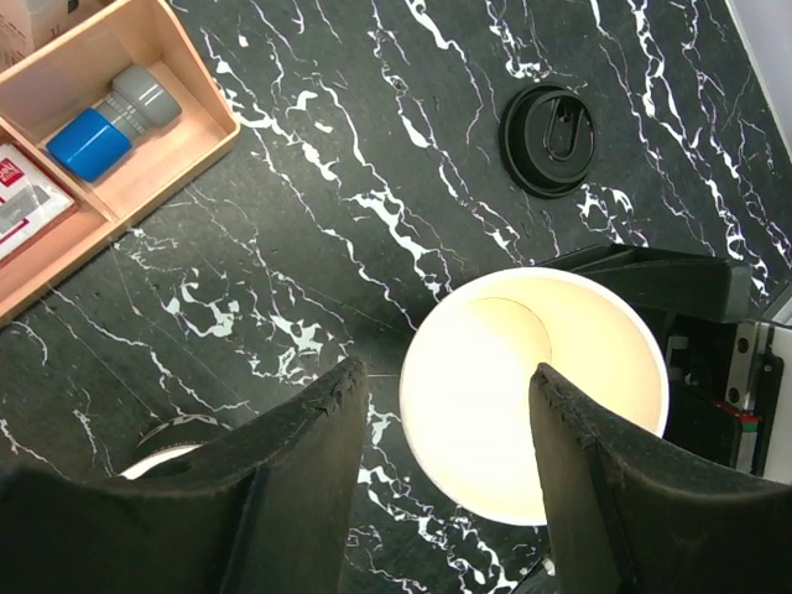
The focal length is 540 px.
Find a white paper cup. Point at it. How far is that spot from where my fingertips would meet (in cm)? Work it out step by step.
Where the fingertips would meet: pixel (445, 366), depth ≈ 14.9 cm
White paper cup: pixel (527, 316), depth ≈ 21.1 cm
Ahead = object depth - fingertip depth = 21.1 - 14.9 = 6.2 cm
Right of the fingertips ≈ 3.1 cm
Down from the fingertips ≈ -1.2 cm
Straight-line distance = √(ahead² + right² + down²) = √(6.2² + 3.1² + (-1.2)²) = 7.0 cm
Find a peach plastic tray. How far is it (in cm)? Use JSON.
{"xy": [14, 105], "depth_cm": 22.8}
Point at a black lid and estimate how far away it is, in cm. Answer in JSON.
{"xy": [546, 123], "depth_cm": 40.5}
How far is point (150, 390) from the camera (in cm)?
31.8
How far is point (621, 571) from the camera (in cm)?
6.6
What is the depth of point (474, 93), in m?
0.396
